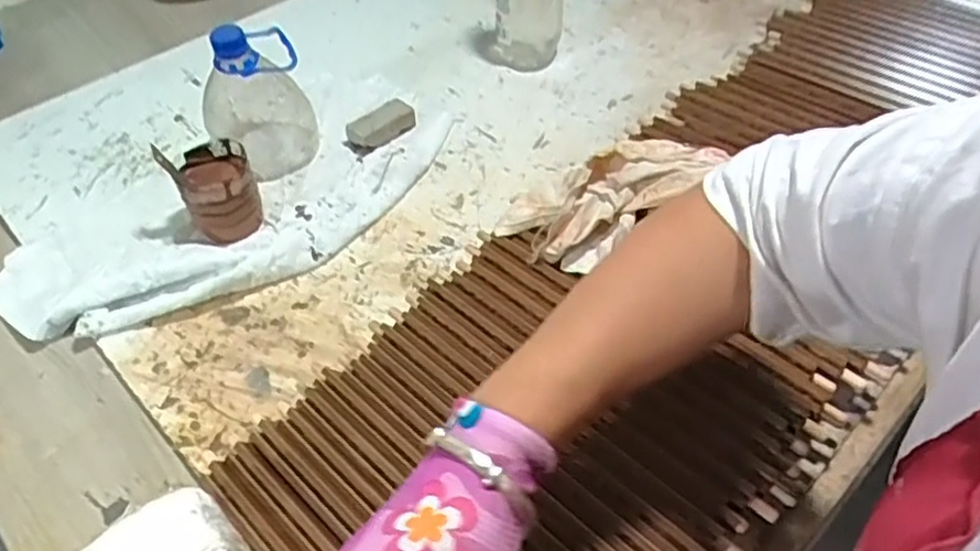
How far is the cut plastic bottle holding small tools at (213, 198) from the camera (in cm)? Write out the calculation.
Endpoints: (150, 145), (258, 229)
Actual size: about 12.1 cm
Size in pixels = sqrt((258 - 150)^2 + (229 - 145)^2) = 137 px
Focal length: about 700 px
Distance = focal length * actual size / size in pixels = 700 * 12.1 / 137 = 61.8 cm
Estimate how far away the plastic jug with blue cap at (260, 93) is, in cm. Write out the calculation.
Endpoints: (260, 30), (261, 181)
Actual size: about 14.2 cm
Size in pixels = sqrt((261 - 260)^2 + (181 - 30)^2) = 151 px
Distance = focal length * actual size / size in pixels = 700 * 14.2 / 151 = 65.8 cm
